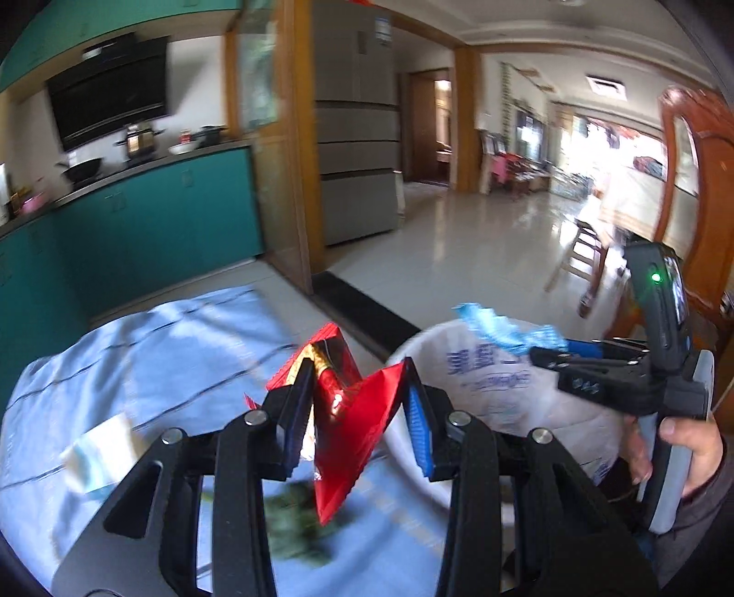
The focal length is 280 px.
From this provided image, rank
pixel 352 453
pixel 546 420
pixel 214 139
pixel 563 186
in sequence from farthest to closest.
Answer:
pixel 563 186, pixel 214 139, pixel 546 420, pixel 352 453

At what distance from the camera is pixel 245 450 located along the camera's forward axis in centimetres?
6.0

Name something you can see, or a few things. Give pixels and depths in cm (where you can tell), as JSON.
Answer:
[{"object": "folded red wrapper", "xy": [363, 423], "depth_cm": 9.4}, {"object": "cup", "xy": [101, 453]}, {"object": "trash bag", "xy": [482, 368], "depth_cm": 37.5}]

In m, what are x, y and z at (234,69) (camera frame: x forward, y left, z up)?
(1.374, 0.856, 1.595)

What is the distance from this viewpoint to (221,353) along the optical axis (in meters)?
0.305

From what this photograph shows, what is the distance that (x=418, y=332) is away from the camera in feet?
3.654

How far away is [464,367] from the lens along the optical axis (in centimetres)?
37.4

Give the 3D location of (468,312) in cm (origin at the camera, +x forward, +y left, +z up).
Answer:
(25.2, -10.6, -1.7)

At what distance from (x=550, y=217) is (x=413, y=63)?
129.25 inches

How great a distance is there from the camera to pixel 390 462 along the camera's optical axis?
0.631 ft

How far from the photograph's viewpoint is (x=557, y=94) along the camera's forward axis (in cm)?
352.2

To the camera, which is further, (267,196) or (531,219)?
(531,219)

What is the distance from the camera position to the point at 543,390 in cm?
33.2

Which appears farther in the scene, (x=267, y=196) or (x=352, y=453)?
(x=267, y=196)

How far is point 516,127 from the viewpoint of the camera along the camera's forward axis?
150.04 inches

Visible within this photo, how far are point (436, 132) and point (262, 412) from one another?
18.139ft

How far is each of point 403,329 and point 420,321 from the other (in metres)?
0.104

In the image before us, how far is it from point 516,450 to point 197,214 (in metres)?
1.762
